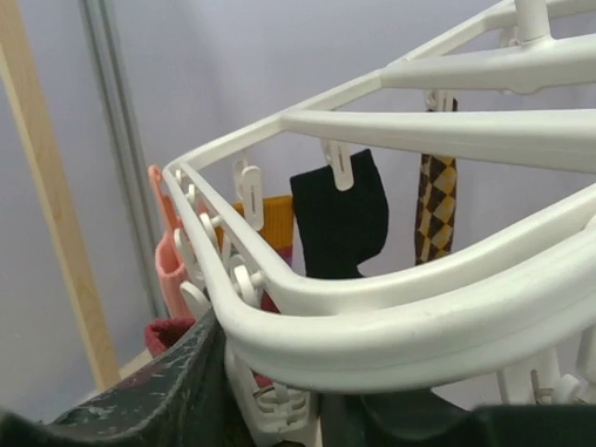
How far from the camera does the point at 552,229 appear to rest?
0.089 meters

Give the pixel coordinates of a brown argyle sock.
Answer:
[435, 203]

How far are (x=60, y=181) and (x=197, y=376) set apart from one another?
40.2cm

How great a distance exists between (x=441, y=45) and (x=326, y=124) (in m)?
0.147

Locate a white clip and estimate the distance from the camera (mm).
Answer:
[278, 408], 147 mm

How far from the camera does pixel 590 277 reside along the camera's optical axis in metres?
0.080

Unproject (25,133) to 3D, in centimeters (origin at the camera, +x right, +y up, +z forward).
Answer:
(-22.2, 7.3, 40.9)

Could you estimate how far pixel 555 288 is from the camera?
0.078 metres

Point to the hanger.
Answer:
[448,303]

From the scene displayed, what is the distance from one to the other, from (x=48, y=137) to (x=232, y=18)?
270mm

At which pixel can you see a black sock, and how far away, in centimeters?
[339, 209], 41.7 centimeters

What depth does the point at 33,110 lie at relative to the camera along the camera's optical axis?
0.410 metres

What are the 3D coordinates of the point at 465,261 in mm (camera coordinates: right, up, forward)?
(29, -6, 87)

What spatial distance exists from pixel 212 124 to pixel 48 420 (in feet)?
1.574

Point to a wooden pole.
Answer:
[43, 174]

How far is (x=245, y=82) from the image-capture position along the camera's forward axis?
618 mm

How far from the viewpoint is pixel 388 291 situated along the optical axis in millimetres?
88

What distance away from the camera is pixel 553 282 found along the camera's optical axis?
0.256ft

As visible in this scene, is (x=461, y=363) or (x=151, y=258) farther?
(x=151, y=258)

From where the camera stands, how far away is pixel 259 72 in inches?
23.73

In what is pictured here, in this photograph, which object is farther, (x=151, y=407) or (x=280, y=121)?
(x=280, y=121)

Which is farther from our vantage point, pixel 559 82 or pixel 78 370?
pixel 78 370

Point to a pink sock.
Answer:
[169, 256]
